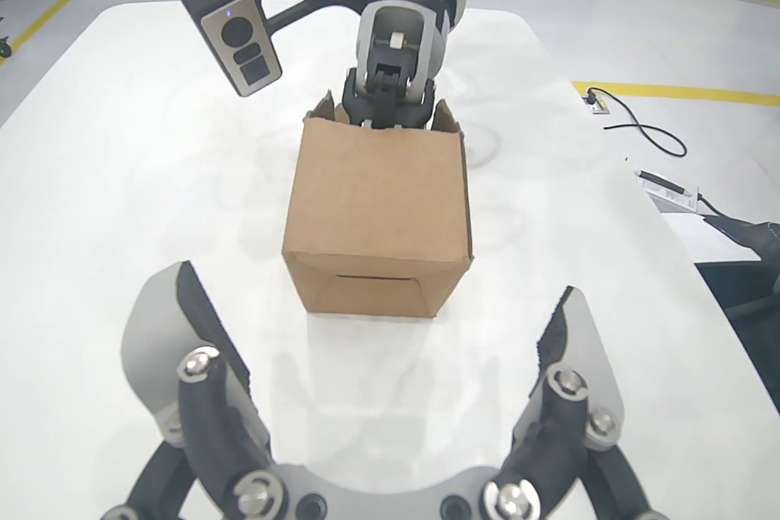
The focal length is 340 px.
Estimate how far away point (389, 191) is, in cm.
15.9
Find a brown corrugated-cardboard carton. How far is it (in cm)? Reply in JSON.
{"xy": [376, 236], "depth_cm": 15.0}
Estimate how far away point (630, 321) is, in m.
0.224
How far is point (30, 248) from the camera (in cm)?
22.5
